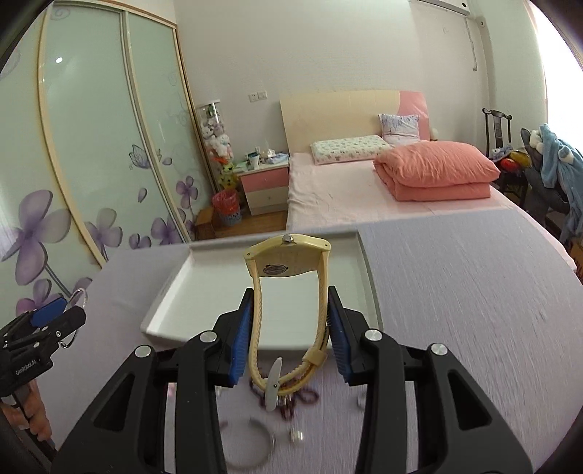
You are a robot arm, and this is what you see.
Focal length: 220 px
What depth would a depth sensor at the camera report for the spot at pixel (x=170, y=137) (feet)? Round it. 5
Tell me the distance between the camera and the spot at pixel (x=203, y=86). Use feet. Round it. 6
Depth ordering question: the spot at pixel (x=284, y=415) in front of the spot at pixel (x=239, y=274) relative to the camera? yep
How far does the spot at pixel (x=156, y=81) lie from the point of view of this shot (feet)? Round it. 4
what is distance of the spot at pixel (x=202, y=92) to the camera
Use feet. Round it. 6
